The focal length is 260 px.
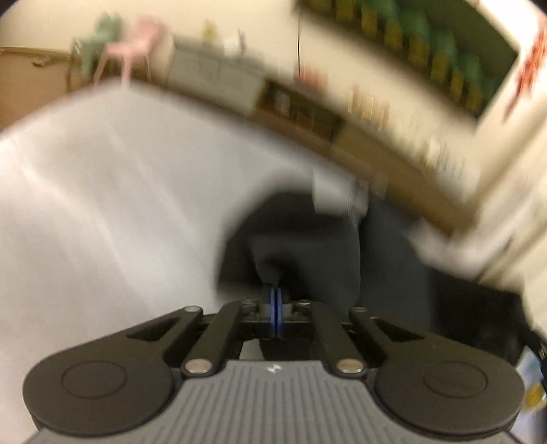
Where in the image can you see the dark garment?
(308, 239)

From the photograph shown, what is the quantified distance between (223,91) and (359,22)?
93.8 cm

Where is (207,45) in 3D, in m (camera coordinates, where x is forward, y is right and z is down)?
(1.156, -0.411, -1.082)

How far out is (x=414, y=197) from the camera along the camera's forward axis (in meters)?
1.52

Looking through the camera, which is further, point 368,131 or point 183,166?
point 368,131

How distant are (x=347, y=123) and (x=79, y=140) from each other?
1.32 metres

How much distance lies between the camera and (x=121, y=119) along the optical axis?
352 millimetres

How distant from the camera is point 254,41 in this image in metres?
1.37

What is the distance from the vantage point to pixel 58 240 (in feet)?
0.60

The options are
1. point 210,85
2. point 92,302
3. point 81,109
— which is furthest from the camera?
point 210,85

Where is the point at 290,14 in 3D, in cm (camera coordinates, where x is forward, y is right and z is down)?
(119.7, 8.1, -139.4)

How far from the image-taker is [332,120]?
1.40 meters

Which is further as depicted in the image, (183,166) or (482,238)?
(482,238)

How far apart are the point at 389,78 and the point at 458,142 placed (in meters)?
0.73

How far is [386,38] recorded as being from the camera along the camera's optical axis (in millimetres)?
1111

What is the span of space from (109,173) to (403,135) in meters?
1.77

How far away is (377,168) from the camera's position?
143.9 centimetres

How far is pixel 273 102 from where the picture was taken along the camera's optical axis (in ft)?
4.81

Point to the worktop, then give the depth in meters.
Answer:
(103, 205), 0.233 meters
